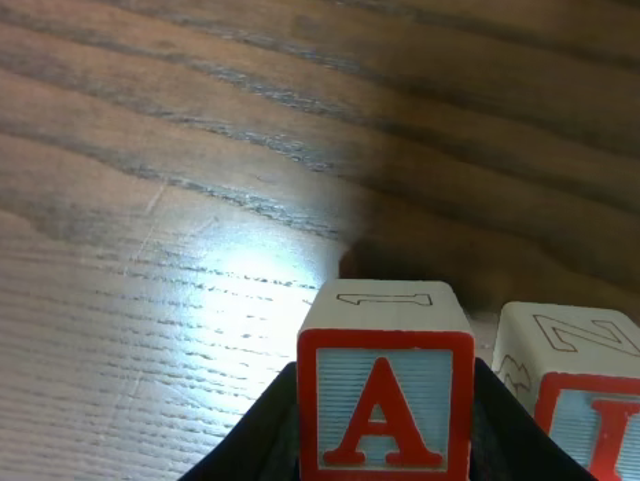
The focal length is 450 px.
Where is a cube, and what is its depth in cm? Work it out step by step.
Position in the image: (386, 337)
Edge pixels: (298, 380), (473, 380)
Apparent span = 473 − 298 = 175 px
Physical span ≈ 2.9 cm
Distance = focal length × physical span / apparent span = 450 × 2.9 / 175 = 7.5 cm
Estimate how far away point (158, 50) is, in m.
0.099
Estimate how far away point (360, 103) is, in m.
0.101
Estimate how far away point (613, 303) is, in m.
0.111
